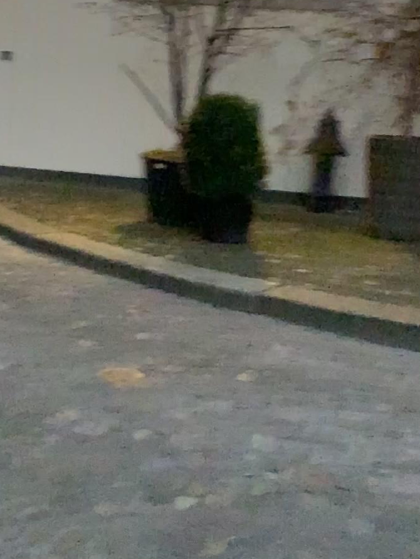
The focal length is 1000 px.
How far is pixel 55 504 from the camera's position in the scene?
2833mm

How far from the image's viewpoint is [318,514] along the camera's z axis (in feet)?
9.71

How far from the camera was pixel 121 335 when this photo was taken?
4614mm

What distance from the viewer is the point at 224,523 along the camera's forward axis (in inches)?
111

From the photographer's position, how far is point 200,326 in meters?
4.94

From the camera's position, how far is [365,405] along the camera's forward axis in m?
3.97

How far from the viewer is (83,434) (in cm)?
336

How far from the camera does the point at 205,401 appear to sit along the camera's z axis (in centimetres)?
381
